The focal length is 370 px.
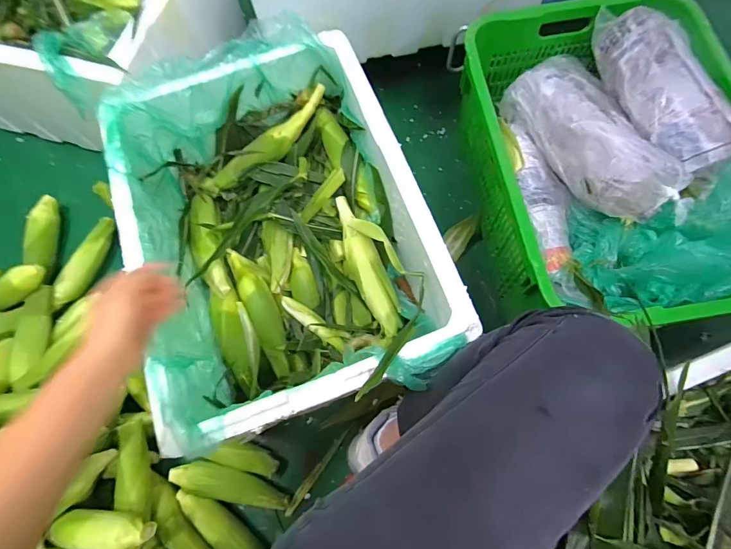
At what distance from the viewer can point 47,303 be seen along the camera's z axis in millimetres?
822

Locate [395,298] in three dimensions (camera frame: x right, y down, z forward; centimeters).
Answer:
(5.5, 4.5, 68.7)

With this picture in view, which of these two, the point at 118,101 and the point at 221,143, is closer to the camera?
the point at 118,101

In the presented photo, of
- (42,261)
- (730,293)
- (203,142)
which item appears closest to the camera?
(730,293)

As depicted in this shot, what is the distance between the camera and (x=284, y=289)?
2.494 feet

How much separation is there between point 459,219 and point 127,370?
716 millimetres

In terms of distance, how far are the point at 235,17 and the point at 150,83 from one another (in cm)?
42.5

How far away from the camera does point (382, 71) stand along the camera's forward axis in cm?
103.9

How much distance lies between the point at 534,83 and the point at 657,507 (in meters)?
0.666

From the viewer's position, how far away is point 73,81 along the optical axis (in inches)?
26.48

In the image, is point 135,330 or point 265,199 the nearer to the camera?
point 135,330

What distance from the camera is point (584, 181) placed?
0.613m

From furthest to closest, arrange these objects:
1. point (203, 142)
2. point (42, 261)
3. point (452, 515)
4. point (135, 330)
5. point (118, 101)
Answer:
1. point (42, 261)
2. point (203, 142)
3. point (118, 101)
4. point (135, 330)
5. point (452, 515)

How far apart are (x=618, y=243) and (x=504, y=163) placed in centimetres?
22.9

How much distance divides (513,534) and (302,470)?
0.504 m

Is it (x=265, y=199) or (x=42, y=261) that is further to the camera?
(x=42, y=261)

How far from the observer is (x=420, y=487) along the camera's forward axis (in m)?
0.332

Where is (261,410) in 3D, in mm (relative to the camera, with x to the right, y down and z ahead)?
(-133, 175, 478)

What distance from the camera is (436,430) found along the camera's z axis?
13.68 inches

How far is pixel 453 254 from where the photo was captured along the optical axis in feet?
2.849

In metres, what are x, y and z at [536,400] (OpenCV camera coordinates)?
(0.147, 0.108, 0.318)

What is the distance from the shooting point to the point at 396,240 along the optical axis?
0.710 m

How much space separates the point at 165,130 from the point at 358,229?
0.405m
